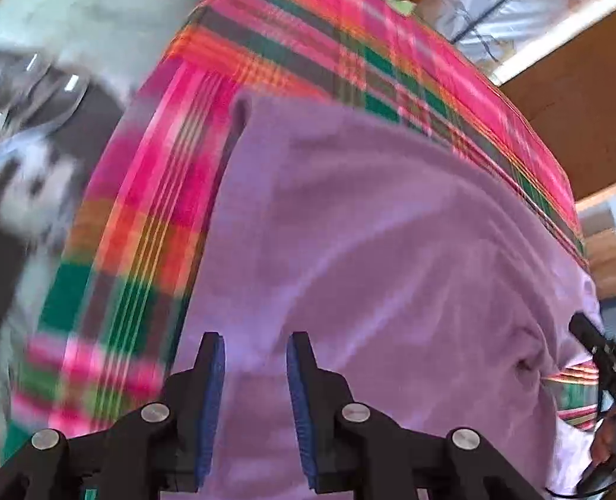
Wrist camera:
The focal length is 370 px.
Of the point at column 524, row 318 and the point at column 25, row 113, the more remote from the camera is the point at column 524, row 318.
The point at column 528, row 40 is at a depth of 135.8 centimetres.
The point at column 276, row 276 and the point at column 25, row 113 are 26.4 centimetres apart.
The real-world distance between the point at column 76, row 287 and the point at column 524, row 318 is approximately 33.3 centimetres.
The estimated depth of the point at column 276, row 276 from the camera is 16.7 centimetres.
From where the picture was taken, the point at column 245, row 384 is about 14.8 centimetres away.
